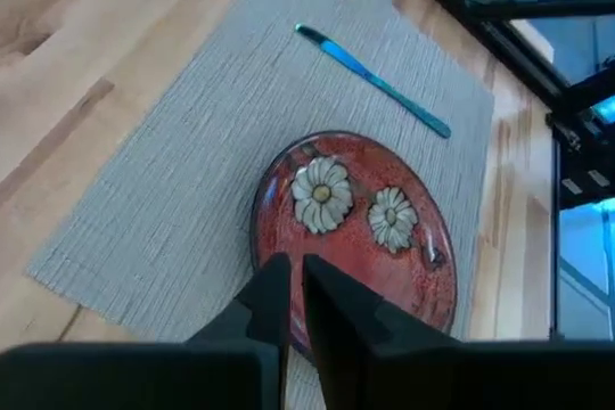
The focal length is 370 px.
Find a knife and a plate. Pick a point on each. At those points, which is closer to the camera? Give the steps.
Knife: pixel (328, 46), depth ≈ 40.6 cm
Plate: pixel (346, 208), depth ≈ 34.1 cm
Compare the depths: 34.1 < 40.6
Closer: plate
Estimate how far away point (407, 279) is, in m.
0.344
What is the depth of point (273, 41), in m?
0.371
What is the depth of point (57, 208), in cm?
23.8
